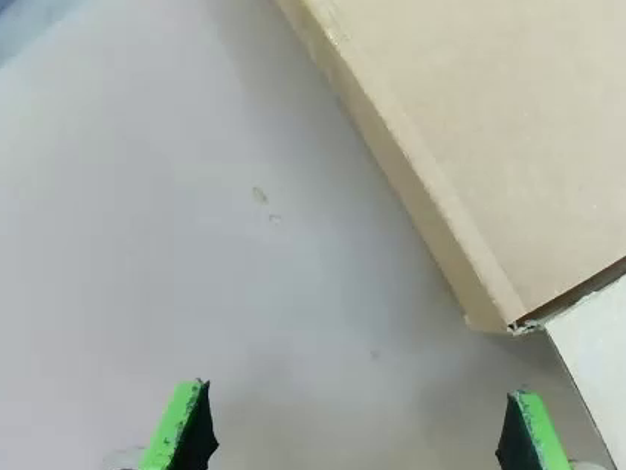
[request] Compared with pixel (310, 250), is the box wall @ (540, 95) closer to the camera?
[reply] Yes.
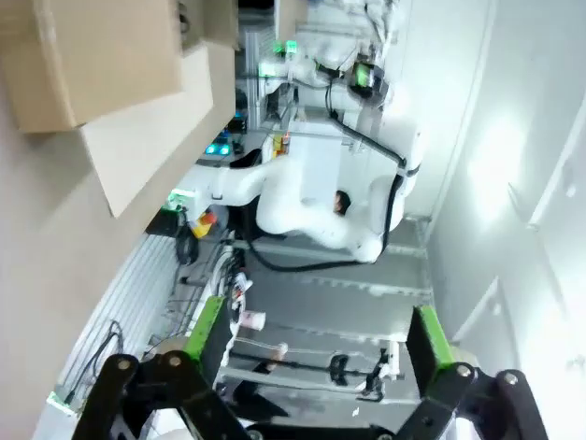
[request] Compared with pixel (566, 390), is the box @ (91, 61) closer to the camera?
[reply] Yes.
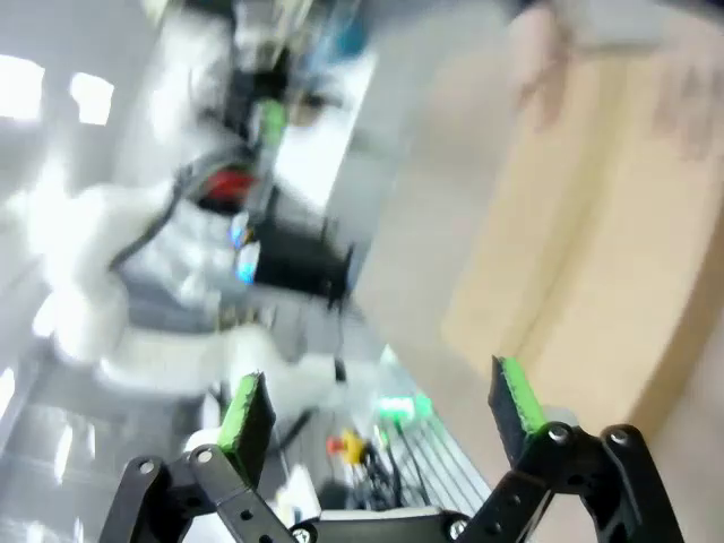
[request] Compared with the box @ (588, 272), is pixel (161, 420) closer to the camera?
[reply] No.
